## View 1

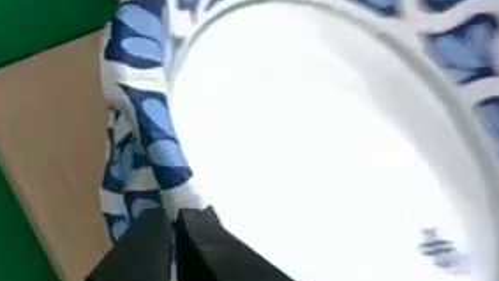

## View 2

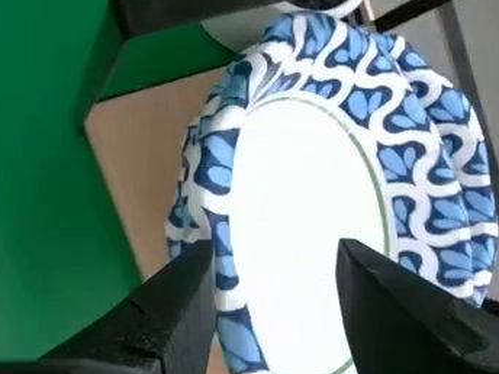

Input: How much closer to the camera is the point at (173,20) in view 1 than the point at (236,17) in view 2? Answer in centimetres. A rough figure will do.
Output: 9
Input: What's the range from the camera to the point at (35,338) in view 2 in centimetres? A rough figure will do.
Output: 26
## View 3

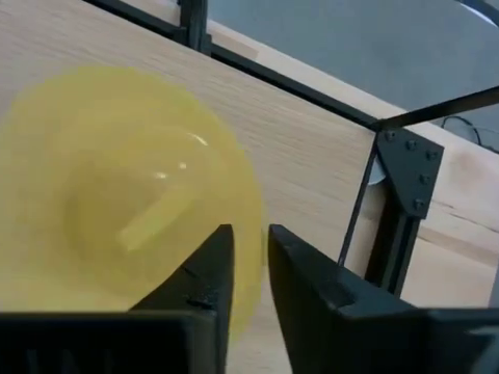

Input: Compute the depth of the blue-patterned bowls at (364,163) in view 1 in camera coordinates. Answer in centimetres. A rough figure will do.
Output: 21
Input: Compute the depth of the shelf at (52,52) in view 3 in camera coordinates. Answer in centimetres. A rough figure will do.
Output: 18
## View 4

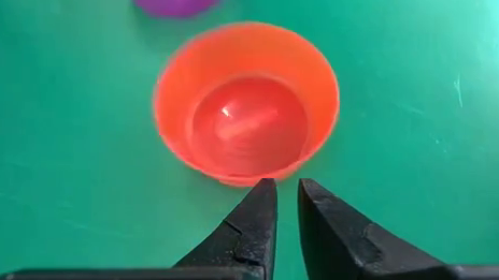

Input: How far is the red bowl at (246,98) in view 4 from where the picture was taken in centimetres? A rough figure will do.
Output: 25
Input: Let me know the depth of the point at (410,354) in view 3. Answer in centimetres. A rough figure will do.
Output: 4
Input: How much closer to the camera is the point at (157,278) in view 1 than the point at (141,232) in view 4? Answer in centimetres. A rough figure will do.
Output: 16
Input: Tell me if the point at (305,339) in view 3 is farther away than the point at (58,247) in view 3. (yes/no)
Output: no
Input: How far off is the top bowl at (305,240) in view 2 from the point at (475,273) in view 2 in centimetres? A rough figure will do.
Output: 8
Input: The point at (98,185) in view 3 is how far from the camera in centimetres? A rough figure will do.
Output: 18
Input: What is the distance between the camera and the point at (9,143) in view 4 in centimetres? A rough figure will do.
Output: 28
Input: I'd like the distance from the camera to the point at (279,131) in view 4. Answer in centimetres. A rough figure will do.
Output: 24
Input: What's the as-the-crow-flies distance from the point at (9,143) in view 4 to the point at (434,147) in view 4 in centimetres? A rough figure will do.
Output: 32
